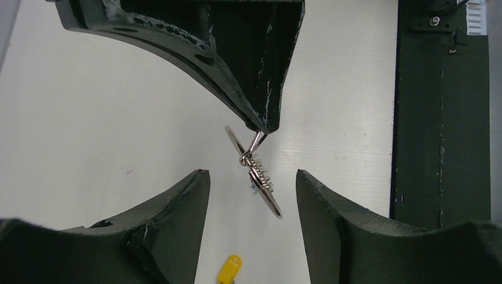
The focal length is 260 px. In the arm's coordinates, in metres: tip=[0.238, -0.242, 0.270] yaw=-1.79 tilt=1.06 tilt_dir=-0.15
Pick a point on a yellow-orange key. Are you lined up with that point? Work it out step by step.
Yellow-orange key: pixel (232, 264)
Where the gripper would land if it went straight down: (258, 178)
Gap right in the picture ≈ -0.061 m
Gap up in the picture ≈ -0.117 m
Picture right, in the arm's axes = (cos(yaw), sin(yaw)) = (cos(-1.79), sin(-1.79)) = (-0.217, -0.976)
Picture up, in the arm's axes = (-sin(yaw), cos(yaw)) = (0.976, -0.217)
Move = gap right × picture right + gap up × picture up = -0.061 × (-0.217, -0.976) + (-0.117) × (0.976, -0.217) = (-0.101, 0.085) m
New position = tip + move = (0.238, -0.242) + (-0.101, 0.085) = (0.137, -0.157) m
Length of the move = √((-0.101)² + 0.085²) = 0.132 m
Lined up (within 0.02 m)? 0.132 ≥ 0.02, so no
